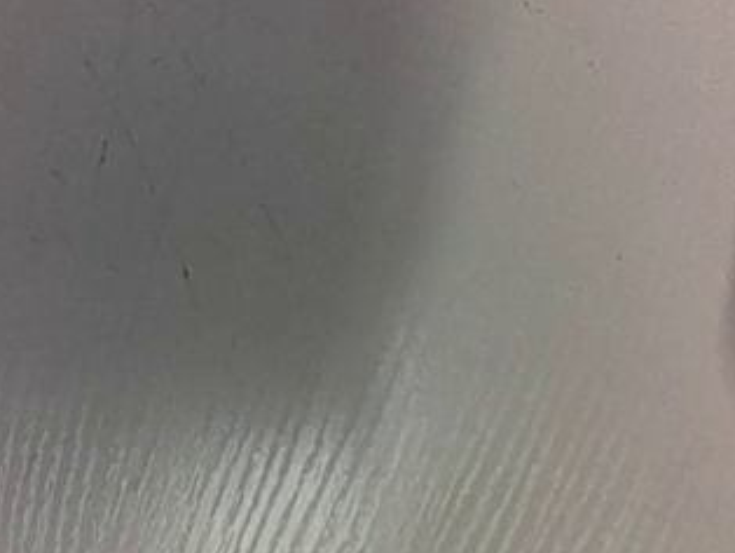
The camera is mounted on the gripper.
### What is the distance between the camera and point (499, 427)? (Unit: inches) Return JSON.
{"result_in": 6.5}

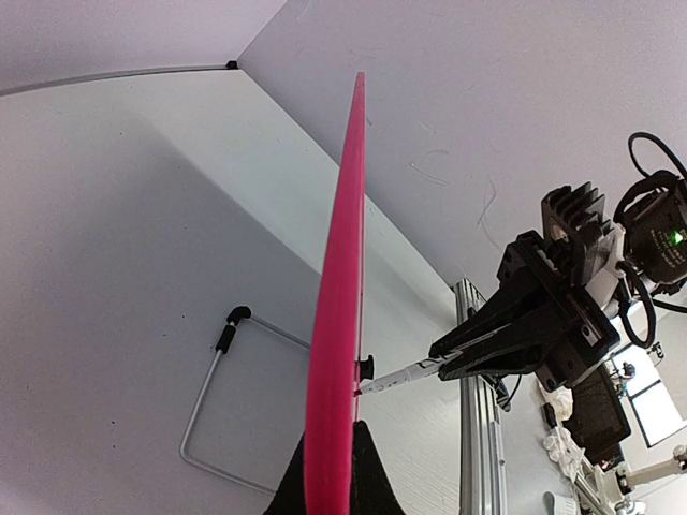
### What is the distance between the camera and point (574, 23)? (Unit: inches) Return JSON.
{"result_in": 20.4}

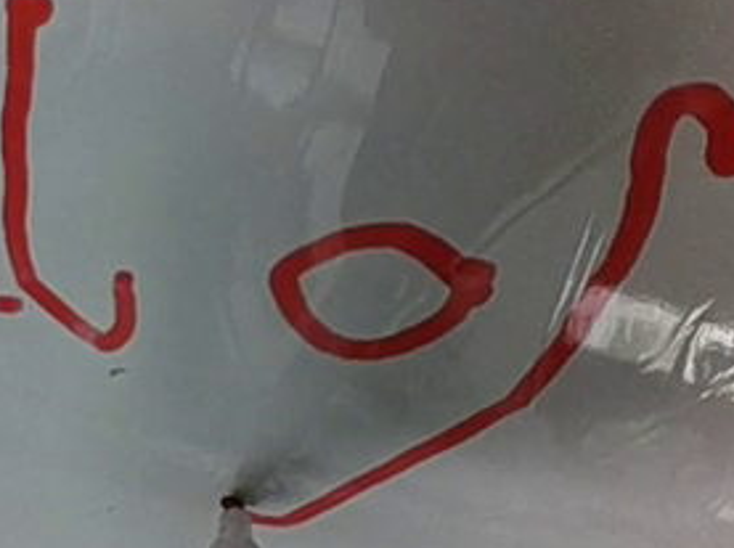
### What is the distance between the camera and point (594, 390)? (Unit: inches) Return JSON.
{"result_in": 4.3}

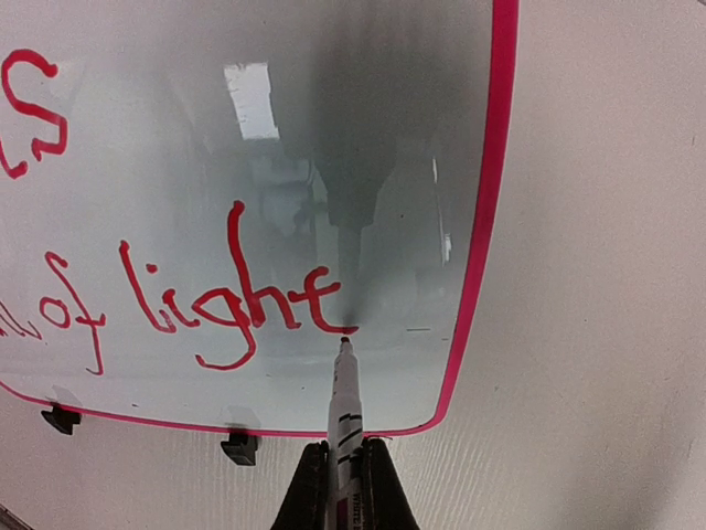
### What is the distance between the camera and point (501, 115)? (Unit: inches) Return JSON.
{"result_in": 3.4}

